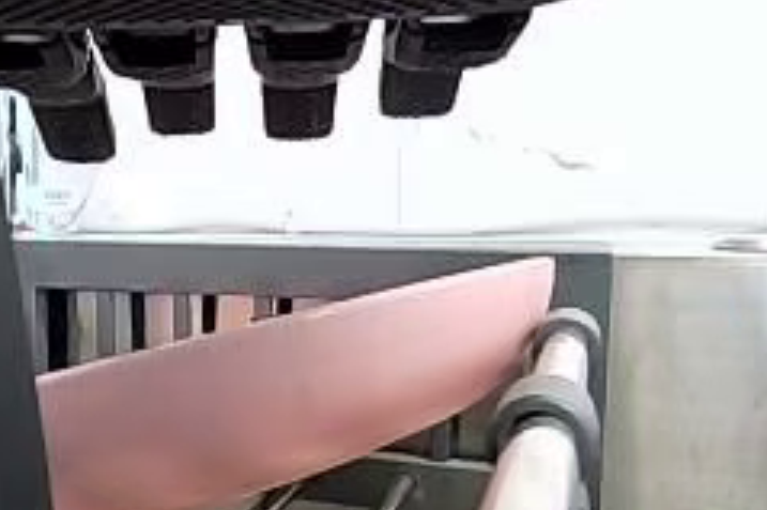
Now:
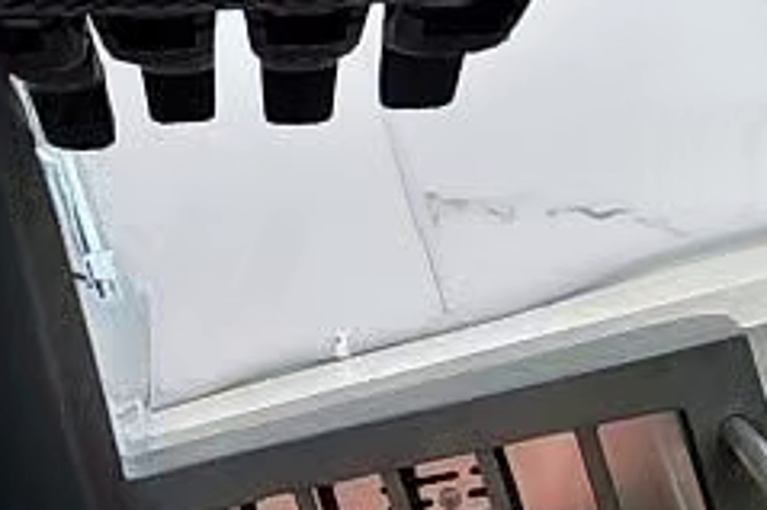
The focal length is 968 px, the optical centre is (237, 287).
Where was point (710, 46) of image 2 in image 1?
[724, 31]
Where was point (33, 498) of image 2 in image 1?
on the gripper
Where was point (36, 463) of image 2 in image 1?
on the gripper
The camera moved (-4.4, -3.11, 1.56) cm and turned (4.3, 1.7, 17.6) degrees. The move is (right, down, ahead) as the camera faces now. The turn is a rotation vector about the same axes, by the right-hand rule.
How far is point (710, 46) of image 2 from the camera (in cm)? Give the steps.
Same point in image 1: (724, 31)
Lens distortion: small
Without the rotation = (724, 31) rotated by (-4.3, -1.7, -17.6) degrees = (594, -16)
Shift in x = 594 - 710 = -116 px
Pixels from centre = 594 - 237 = 357 px
Depth = (focal length * move right - pixels from centre * move ahead) / shift = (968 * (-4.4) - 357 * 1.56) / (-116) = (-4259.2 - 556.92) / (-116) = -4816.12 / (-116) = 41.5 cm
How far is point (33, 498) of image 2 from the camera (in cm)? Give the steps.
Same point in image 1: it moves with the camera, so can't triangulate
Estimated depth: about 6.2 cm
